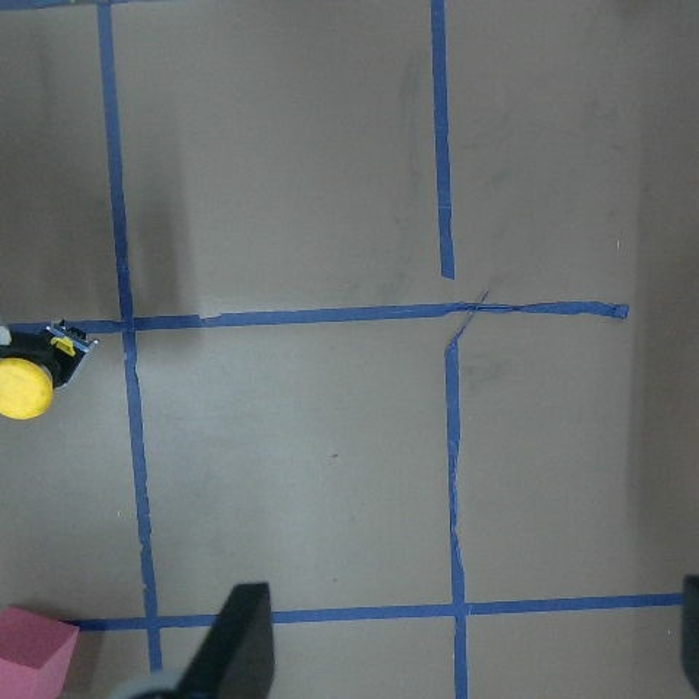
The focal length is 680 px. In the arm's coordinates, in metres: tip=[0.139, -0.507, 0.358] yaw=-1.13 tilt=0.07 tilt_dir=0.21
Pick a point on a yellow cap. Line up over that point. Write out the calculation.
Yellow cap: pixel (16, 385)
Going straight down, the gripper lands at: (435, 409)
Error right in the picture ~ -0.248 m
Error up in the picture ~ 0.034 m
Picture right, in the arm's axes = (cos(yaw), sin(yaw)) = (cos(-1.13), sin(-1.13)) = (0.427, -0.904)
Picture up, in the arm's axes = (-sin(yaw), cos(yaw)) = (0.904, 0.427)
Move = error right * picture right + error up * picture up = -0.248 * (0.427, -0.904) + 0.034 * (0.904, 0.427) = (-0.075, 0.239) m
Goal = tip + move = (0.139, -0.507) + (-0.075, 0.239) = (0.064, -0.268) m
Length of the move = sqrt((-0.075)**2 + 0.239**2) = 0.250 m
Already lined up (within 0.02 m)? 0.250 >= 0.02, so no
